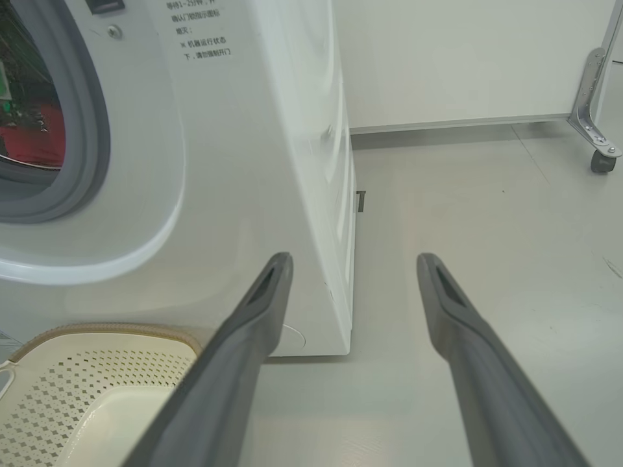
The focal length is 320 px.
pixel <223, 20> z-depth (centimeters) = 16.7
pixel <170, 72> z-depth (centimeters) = 19.0
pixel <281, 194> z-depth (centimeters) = 24.3
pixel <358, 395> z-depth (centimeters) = 41.3
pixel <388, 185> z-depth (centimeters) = 73.4
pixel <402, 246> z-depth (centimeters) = 59.1
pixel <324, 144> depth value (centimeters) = 33.3
